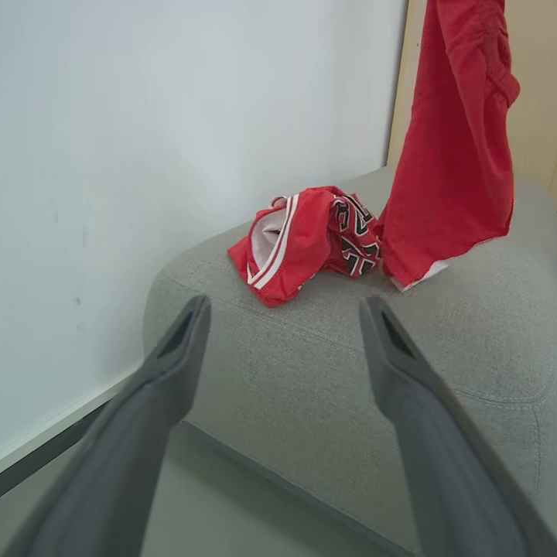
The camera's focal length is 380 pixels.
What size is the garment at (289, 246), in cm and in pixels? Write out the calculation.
Physical size ≈ 18.4 cm
Opposite edges: (236, 266), (372, 217)
Size in the image = sqrt((372 - 236)^2 + (266 - 217)^2) = 145 px
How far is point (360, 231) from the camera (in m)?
0.443
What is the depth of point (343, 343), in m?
0.419
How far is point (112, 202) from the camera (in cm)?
60.9
